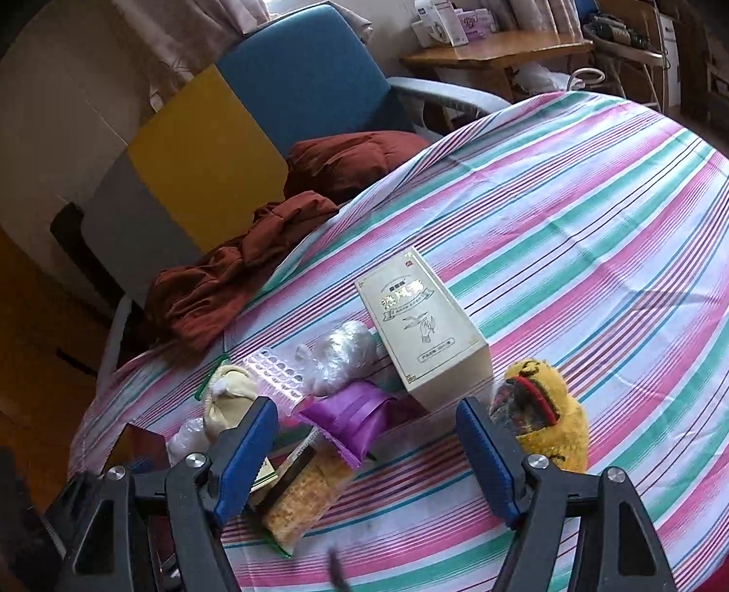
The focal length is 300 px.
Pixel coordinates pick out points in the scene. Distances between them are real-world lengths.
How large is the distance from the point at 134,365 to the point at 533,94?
1206 millimetres

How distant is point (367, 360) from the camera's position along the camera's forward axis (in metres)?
0.211

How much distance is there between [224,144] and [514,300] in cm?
82.1

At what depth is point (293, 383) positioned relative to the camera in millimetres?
212

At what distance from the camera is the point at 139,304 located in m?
0.886

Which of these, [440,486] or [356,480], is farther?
[356,480]

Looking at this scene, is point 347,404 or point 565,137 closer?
point 347,404

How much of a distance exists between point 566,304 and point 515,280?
4.6 cm

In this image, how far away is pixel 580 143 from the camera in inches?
10.29

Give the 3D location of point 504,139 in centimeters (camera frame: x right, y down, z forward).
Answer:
(18.1, -20.9, 32.1)

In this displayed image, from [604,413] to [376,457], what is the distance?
0.512 feet

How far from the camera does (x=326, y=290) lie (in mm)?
298

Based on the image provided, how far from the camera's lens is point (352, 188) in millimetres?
483

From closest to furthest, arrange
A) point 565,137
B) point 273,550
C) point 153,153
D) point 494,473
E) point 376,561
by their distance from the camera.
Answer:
point 494,473 < point 376,561 < point 273,550 < point 565,137 < point 153,153

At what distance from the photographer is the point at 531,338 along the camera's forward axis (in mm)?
183

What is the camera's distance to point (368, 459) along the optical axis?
183 mm

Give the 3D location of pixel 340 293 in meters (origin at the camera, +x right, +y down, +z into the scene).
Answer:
(-0.023, -0.002, 0.288)
